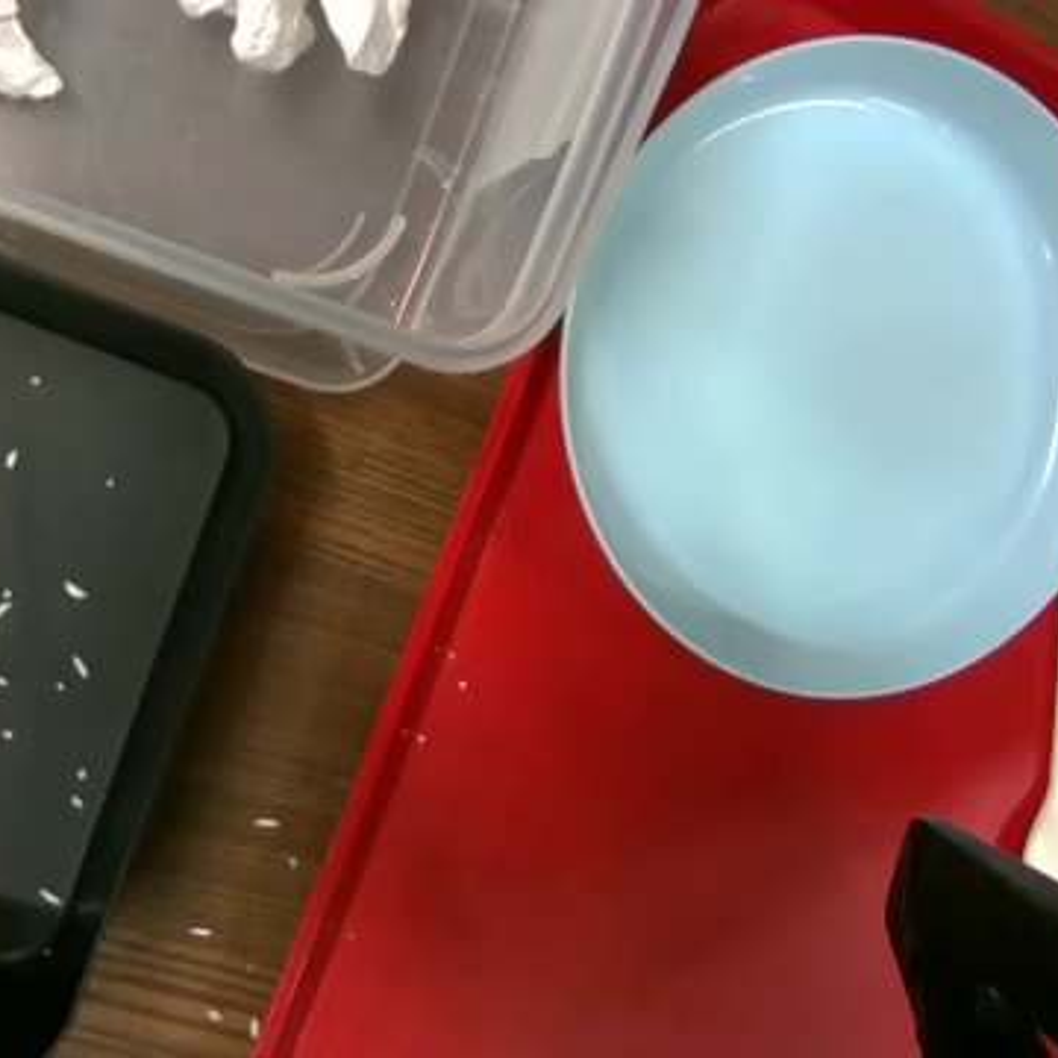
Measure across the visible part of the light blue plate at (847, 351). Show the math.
Actual size ≈ 18.9 cm
Edges: (718, 664), (995, 70)
Apparent size = √((995 - 718)² + (664 - 70)²) = 655 px
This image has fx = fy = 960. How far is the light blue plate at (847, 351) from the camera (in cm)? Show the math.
Distance from the camera = focal length × actual size / apparent size = 960 × 18.9 / 655 = 27.7 cm
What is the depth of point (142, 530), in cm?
25.2
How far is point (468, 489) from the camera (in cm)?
26.2
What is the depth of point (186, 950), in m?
0.270
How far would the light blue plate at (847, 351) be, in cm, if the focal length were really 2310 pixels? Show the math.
Distance from the camera = focal length × actual size / apparent size = 2310 × 18.9 / 655 = 66.7 cm
